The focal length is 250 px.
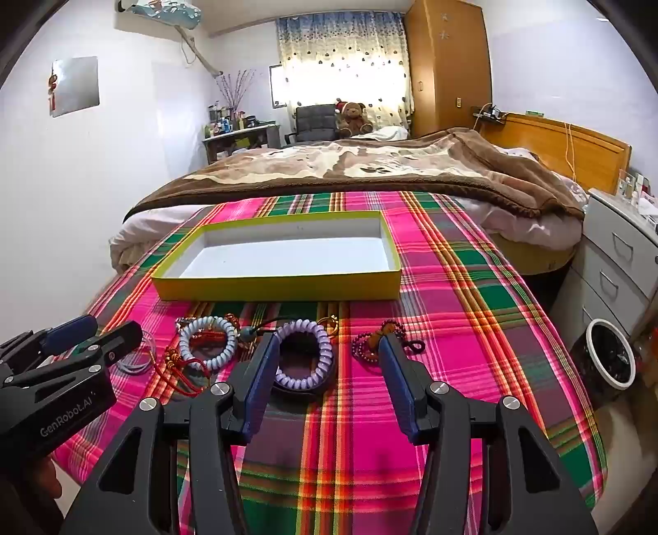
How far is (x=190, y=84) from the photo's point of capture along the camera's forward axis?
166.9 centimetres

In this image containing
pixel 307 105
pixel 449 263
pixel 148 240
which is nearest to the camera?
pixel 449 263

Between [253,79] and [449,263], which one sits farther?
[253,79]

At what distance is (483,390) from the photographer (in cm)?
14.7

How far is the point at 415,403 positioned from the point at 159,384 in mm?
205

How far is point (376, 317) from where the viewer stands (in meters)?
0.223

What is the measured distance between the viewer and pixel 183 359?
183 mm

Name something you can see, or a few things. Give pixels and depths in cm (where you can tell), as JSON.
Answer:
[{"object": "dark red bead string", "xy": [369, 350]}, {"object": "white-rimmed bin", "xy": [608, 357]}, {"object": "lilac spiral coil", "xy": [304, 354], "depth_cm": 19.7}]

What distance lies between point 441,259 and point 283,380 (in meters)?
0.230

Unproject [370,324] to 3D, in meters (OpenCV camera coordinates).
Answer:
(0.038, 0.042, 0.217)

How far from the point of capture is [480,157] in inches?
42.82

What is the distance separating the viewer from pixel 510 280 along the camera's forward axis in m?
0.244

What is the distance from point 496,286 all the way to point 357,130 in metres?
2.525

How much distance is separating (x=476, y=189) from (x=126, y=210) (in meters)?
1.880

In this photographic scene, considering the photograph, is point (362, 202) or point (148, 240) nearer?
point (362, 202)

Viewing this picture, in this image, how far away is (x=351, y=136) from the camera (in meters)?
2.287

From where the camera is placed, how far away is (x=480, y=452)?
0.109 meters

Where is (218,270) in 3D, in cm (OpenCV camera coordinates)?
(-13.8, -0.7, 30.5)
